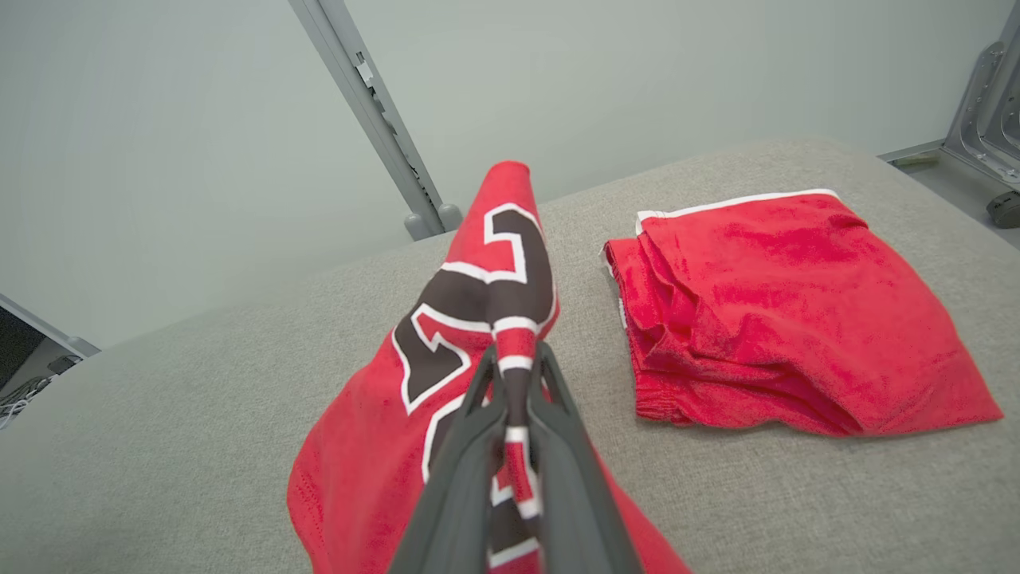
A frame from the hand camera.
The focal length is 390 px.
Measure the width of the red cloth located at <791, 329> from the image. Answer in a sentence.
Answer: The width of the red cloth located at <791, 329> is 146 mm.
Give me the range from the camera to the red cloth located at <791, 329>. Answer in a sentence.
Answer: Along the camera's viewing axis, the red cloth located at <791, 329> is 174 mm out.
